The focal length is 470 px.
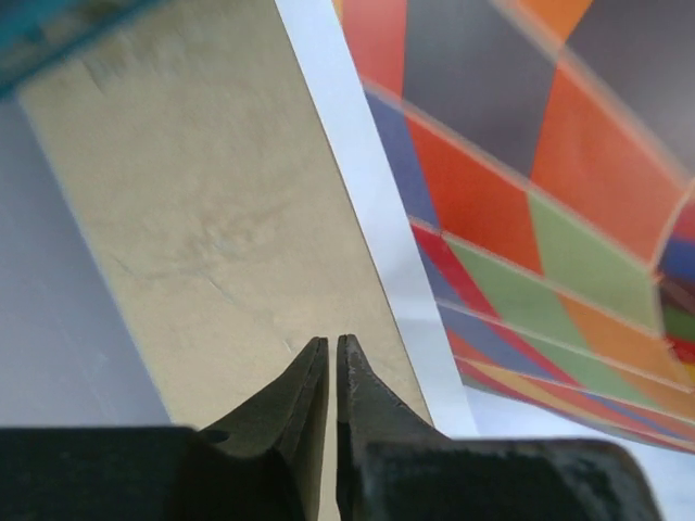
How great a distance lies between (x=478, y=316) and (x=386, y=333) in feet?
0.211

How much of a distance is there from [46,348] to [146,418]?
74 millimetres

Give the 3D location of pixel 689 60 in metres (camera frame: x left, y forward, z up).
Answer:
(-0.079, 0.105, 0.046)

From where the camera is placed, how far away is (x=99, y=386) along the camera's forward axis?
0.964 ft

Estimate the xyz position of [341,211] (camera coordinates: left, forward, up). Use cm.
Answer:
(0.2, 19.3, 2.0)

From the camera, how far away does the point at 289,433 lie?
0.073 m

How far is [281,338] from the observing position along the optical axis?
9.06 inches

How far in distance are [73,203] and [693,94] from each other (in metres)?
0.272

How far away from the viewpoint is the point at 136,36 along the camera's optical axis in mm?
200

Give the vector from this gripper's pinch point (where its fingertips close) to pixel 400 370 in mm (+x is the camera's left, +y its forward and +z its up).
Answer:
(-28, 62, -23)

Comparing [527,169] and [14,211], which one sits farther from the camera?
[14,211]

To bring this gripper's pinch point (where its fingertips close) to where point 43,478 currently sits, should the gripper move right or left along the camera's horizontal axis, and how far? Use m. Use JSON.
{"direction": "left", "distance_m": 0.016}

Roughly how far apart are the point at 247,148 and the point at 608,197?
0.140 m

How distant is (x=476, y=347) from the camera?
5.99 inches

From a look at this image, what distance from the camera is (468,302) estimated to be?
148 millimetres

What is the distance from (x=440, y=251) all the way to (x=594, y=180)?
0.156 feet

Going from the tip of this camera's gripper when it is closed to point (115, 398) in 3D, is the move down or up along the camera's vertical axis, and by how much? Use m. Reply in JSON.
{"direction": "down", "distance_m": 0.063}

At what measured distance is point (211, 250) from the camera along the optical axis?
227 mm

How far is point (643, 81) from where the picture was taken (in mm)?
109

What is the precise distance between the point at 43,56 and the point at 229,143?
3.62 inches

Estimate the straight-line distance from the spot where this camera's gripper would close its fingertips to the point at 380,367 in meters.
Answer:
0.072

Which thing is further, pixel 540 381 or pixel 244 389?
pixel 244 389

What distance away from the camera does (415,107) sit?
128 millimetres

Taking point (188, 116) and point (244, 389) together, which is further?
point (244, 389)

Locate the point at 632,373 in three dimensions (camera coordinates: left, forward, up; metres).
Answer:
(-0.091, 0.144, -0.036)

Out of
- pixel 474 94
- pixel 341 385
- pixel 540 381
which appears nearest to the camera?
pixel 341 385

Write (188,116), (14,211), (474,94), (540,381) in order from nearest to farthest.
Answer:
(474,94) < (540,381) < (188,116) < (14,211)
